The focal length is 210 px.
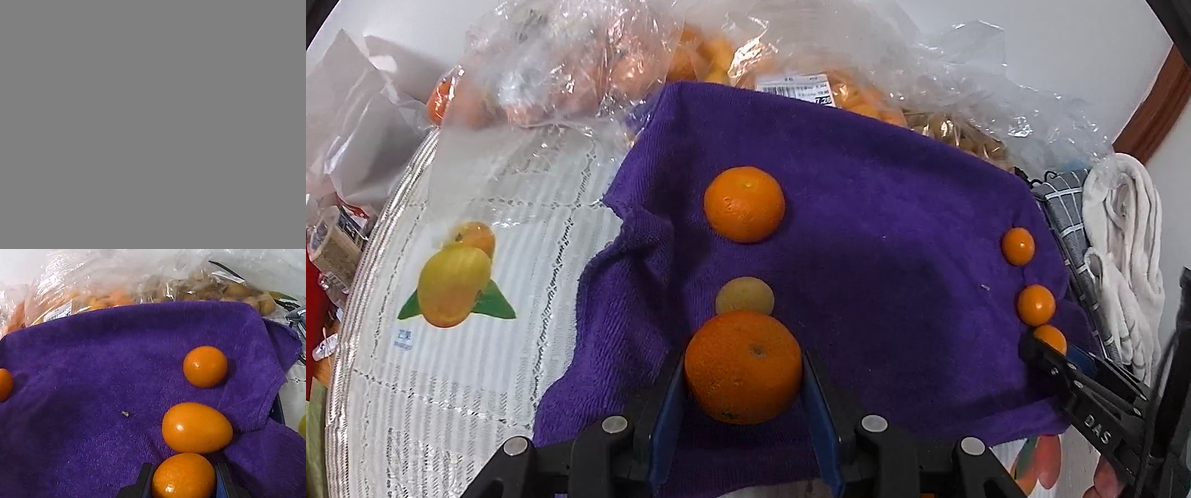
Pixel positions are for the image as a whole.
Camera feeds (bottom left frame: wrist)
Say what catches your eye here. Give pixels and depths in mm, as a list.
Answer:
- kumquat [183,484]: 88 mm

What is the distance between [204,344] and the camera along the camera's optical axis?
0.633 feet

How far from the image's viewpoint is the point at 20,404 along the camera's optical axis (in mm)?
197

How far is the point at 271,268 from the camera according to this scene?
0.671 feet

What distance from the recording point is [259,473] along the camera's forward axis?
0.315 ft

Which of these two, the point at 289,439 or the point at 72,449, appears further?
the point at 72,449

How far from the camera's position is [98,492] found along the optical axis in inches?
4.74

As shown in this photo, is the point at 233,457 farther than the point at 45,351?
No

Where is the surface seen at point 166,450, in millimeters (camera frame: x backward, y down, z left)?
(-131, 49, -8)

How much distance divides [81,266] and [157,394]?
22.0 centimetres

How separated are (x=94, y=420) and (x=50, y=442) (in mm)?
43

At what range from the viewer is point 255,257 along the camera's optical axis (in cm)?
16.4

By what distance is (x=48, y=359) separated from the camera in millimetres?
238

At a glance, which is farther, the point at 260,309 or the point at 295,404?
the point at 260,309

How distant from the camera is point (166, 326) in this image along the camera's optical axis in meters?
0.209

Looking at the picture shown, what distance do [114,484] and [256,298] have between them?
9.26 inches

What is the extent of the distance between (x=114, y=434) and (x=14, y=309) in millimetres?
292

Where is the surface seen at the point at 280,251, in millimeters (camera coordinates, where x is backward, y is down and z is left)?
(-158, -127, -114)
